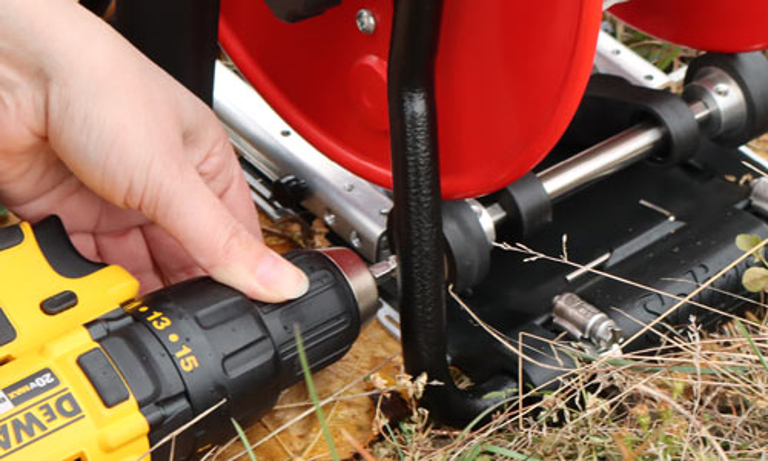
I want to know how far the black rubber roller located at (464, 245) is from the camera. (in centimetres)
57.0
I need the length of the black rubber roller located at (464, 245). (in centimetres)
3.2
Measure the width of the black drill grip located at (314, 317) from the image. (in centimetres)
4.4
